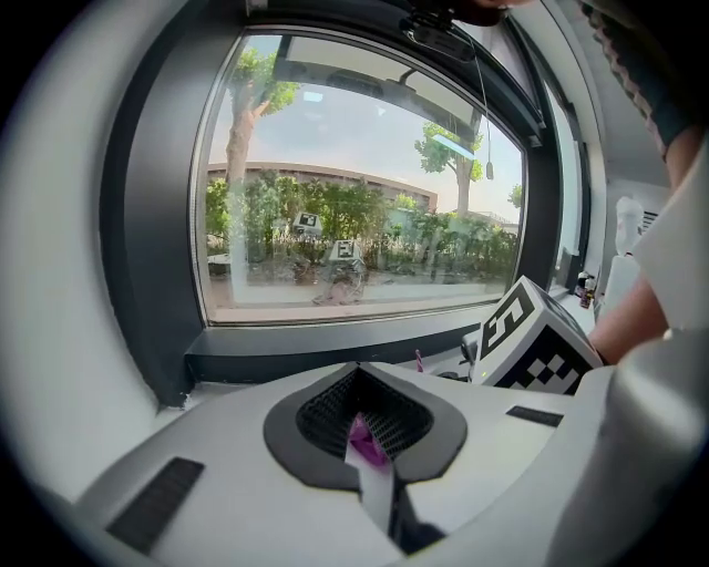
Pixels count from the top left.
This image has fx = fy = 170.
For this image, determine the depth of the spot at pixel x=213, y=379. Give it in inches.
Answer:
The depth is 6.9 in.
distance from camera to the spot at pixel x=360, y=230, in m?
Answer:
0.286 m or so.
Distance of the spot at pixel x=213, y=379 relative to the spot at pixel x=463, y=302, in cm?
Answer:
approx 57.3 cm
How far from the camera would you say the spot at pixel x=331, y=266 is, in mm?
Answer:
About 289 mm from the camera.
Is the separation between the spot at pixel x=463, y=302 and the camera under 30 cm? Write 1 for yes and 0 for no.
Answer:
0
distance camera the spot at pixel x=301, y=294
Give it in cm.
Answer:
Close to 28.4 cm.
